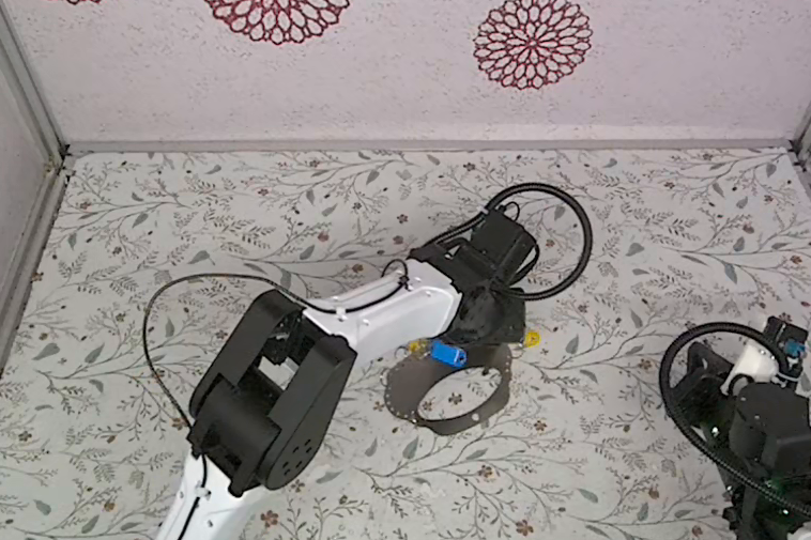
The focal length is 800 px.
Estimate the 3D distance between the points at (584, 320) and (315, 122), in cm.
51.7
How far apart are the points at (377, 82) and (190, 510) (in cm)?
73.3
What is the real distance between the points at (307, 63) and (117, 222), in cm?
36.0
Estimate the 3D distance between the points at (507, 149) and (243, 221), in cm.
42.5
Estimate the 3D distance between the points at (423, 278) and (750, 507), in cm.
35.0
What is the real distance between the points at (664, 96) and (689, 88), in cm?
3.8
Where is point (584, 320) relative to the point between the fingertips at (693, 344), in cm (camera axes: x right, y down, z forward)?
-8.8, -1.0, 14.7
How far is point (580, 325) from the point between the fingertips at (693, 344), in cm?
17.2
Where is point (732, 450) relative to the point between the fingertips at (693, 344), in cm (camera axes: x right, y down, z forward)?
-3.3, 6.7, -18.1
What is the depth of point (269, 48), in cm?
114.5
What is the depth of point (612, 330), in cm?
103.3
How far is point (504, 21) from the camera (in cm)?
112.4
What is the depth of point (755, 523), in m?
0.68
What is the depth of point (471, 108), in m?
1.24
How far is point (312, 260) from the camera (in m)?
1.10
